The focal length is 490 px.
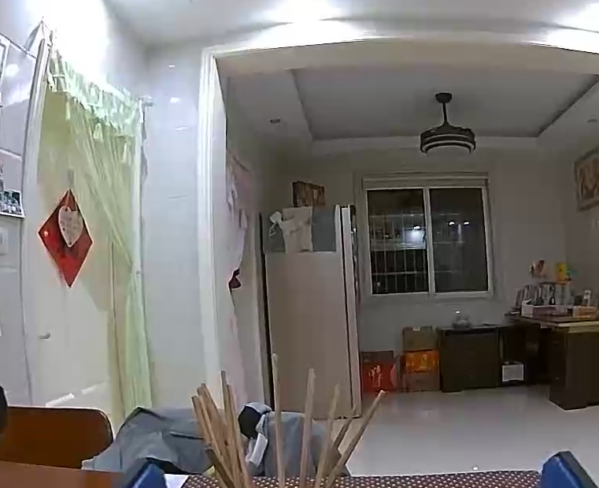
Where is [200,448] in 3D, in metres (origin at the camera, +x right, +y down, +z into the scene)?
(-0.198, 0.383, 0.865)

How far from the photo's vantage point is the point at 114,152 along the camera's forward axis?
2.16m

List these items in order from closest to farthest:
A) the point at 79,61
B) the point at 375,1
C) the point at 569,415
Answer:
the point at 79,61
the point at 375,1
the point at 569,415

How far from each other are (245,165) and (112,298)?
1638 millimetres

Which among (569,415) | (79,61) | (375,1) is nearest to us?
(79,61)

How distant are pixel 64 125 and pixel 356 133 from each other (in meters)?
3.23

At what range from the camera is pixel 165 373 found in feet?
7.76

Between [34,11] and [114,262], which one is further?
[114,262]

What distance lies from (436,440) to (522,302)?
6.825 feet

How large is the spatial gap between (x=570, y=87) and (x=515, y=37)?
1.39 metres

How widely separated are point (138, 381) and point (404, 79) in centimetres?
276.8

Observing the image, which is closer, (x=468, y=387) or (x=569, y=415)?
(x=569, y=415)

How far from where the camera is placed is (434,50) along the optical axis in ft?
8.22

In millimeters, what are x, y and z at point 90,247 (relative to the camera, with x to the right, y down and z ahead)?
(-967, -13, 2121)

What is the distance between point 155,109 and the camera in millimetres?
2531

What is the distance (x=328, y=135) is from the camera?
15.117 ft

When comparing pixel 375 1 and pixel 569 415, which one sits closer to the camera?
pixel 375 1

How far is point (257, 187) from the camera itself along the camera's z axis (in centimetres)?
393.4

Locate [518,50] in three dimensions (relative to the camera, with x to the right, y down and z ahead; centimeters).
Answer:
(118.5, -114.2, 240.8)

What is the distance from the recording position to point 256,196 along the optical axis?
389.2cm

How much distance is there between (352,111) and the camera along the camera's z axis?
410.8 centimetres

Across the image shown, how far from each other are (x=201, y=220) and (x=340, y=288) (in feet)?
5.26

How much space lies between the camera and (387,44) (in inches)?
97.69
